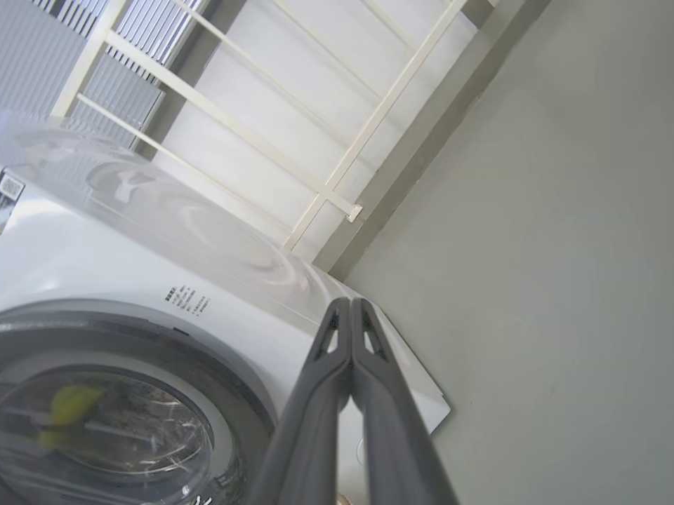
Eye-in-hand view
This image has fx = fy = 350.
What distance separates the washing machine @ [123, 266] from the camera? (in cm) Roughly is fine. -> 38
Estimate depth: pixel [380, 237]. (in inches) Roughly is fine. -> 48
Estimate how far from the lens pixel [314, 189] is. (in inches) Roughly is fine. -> 49
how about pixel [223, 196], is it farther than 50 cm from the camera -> yes
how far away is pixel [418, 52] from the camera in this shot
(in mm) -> 1104
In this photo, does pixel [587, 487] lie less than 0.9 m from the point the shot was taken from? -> yes
